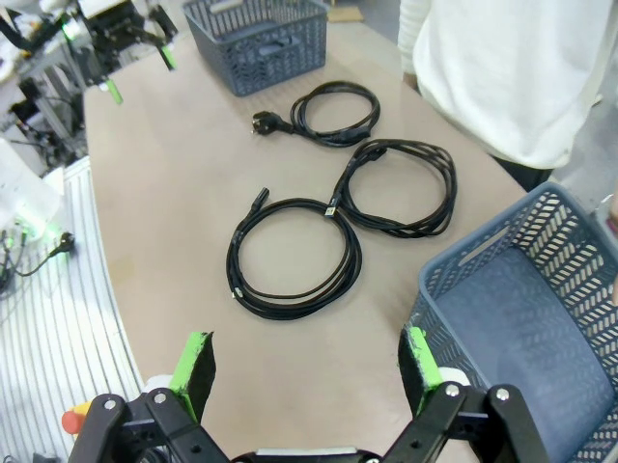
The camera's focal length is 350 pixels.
### Tell me the distance from the viewpoint to the surface at column 26, row 189. Use cm. Roughly is fine.
The surface at column 26, row 189 sits about 59cm away.

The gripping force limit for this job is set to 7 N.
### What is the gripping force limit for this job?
The gripping force limit for this job is 7 N.

### Is the surface at column 293, row 123 less than 100cm from the camera?
yes

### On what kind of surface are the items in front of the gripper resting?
A plain beige tabletop

### Quick check: how far is the chunky round plug at pixel column 266, row 122 from the surface at column 107, row 304? Use cm. Roughly is fine.
Around 44cm.

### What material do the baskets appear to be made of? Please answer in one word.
Plastic

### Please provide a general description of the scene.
Three coiled black cables lie on a beige table, with a grey-blue perforated basket at the far side and another at the right. Black gripper fingers with green parts are visible at the bottom edge. A person in white clothing stands beside the table, and further robotic equipment can be seen at the upper left.

